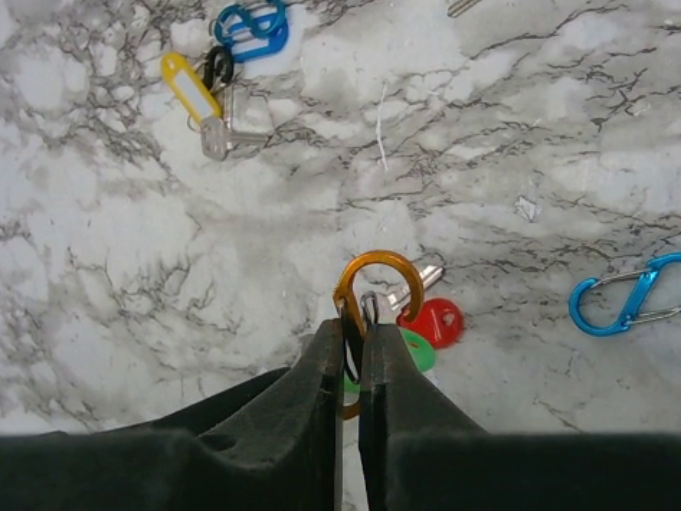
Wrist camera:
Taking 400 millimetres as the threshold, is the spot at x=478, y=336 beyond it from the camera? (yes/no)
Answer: no
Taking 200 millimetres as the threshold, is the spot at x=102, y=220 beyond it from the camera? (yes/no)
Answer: yes
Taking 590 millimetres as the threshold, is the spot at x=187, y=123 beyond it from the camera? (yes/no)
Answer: no
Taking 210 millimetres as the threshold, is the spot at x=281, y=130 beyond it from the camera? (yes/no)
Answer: yes
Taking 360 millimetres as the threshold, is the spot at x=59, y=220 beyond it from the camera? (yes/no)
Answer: yes
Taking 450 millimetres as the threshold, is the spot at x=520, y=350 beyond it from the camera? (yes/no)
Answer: no
